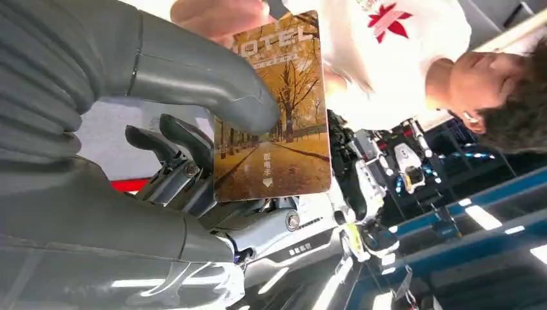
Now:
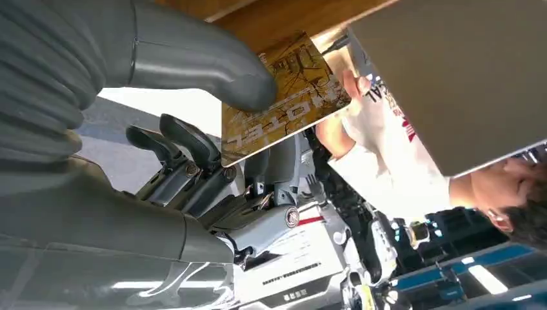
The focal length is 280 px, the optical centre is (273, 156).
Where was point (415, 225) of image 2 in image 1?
[410, 169]
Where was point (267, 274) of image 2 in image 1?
hidden
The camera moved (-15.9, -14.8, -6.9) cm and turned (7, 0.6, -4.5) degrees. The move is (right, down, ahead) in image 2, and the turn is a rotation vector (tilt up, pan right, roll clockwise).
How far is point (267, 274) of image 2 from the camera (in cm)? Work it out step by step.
Match in image 1: hidden, so can't triangulate
Depth ≈ 688.2 cm
